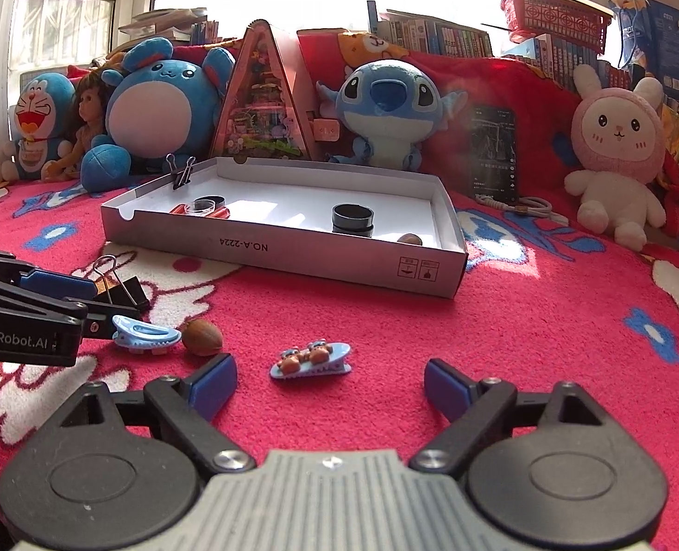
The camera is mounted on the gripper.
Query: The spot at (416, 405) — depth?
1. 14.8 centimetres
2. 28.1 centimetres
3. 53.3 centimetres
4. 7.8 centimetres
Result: 1. 14.8 centimetres
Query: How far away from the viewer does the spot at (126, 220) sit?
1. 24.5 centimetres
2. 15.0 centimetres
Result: 1. 24.5 centimetres
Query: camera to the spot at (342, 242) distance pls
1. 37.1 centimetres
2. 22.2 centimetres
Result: 2. 22.2 centimetres
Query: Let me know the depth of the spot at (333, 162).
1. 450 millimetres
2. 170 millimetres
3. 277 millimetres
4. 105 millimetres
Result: 1. 450 millimetres
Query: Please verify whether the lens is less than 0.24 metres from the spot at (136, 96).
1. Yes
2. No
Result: 2. No
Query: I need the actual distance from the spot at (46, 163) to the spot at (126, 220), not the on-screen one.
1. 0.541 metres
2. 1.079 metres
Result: 1. 0.541 metres
